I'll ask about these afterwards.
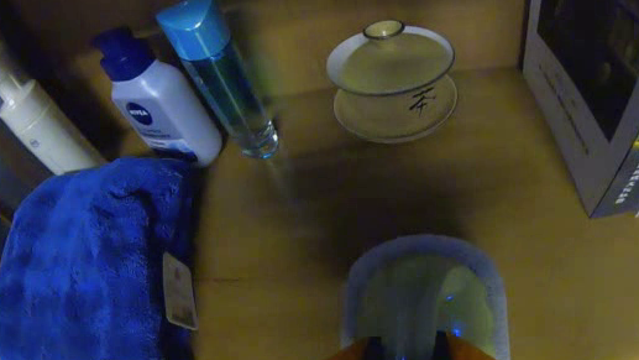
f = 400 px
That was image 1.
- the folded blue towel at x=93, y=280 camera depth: 197 mm
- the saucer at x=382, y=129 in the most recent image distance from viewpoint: 268 mm
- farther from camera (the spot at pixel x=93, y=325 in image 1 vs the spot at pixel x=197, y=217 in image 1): the spot at pixel x=197, y=217 in image 1
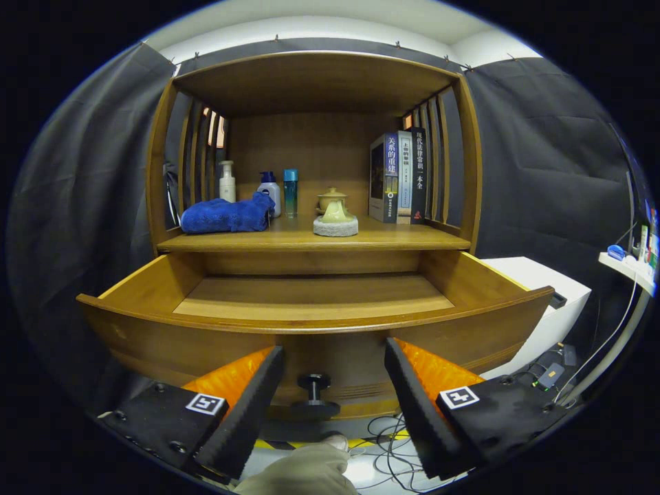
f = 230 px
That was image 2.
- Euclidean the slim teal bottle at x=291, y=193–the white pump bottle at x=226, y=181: 179 mm
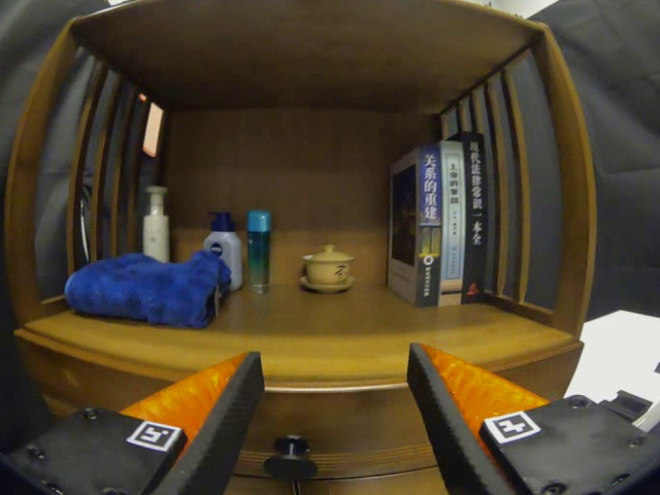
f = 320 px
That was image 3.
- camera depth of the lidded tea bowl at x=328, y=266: 484 mm
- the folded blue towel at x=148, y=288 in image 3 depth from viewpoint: 276 mm
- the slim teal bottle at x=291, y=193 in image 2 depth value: 570 mm
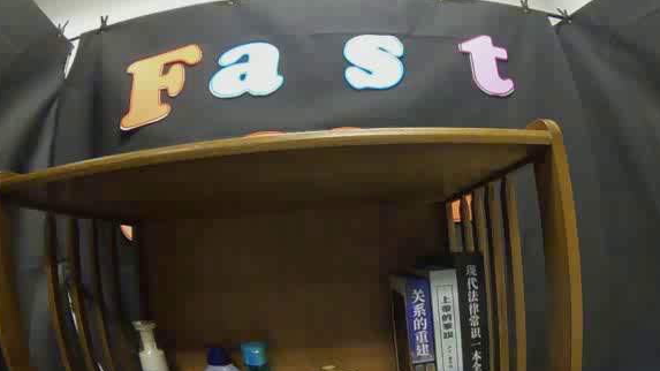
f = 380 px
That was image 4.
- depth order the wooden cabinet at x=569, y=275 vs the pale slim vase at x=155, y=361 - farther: the pale slim vase
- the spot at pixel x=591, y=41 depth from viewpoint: 1195 mm
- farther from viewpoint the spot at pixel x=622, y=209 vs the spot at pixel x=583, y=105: the spot at pixel x=583, y=105
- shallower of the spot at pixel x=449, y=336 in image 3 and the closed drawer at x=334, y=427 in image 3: the closed drawer at x=334, y=427 in image 3
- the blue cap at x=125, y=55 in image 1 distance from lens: 229 mm
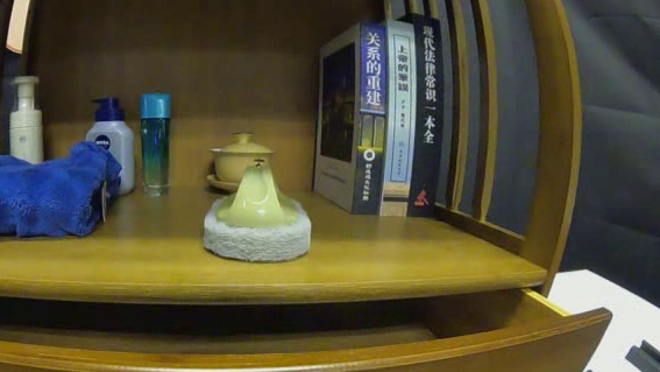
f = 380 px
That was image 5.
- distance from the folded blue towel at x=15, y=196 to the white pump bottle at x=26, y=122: 231 mm
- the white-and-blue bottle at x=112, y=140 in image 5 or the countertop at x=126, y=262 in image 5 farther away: the white-and-blue bottle
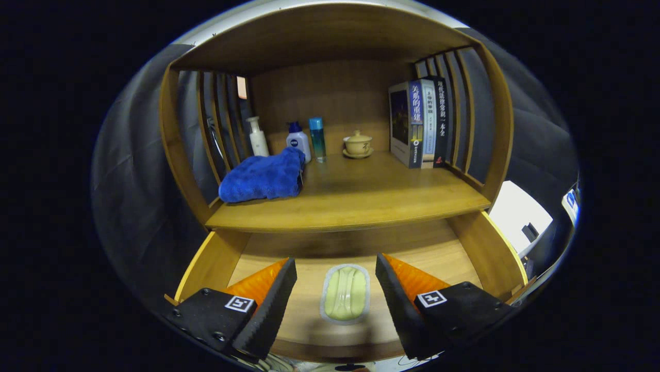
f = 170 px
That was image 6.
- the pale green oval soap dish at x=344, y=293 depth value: 226 mm
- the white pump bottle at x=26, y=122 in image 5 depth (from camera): 359 mm
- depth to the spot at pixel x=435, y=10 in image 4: 1396 mm
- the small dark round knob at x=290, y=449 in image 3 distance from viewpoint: 209 mm
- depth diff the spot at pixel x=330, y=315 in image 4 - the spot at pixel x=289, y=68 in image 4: -678 mm
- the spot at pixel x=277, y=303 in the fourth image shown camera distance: 592 mm
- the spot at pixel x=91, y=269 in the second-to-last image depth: 191 mm
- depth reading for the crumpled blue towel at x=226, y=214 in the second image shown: 367 mm
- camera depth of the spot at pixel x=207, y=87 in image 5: 509 mm
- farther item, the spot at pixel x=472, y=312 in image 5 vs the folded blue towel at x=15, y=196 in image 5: the spot at pixel x=472, y=312 in image 5
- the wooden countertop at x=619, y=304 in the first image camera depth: 168 mm
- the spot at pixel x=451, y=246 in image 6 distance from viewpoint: 281 mm
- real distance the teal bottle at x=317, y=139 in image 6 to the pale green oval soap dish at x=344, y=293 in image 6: 416 mm
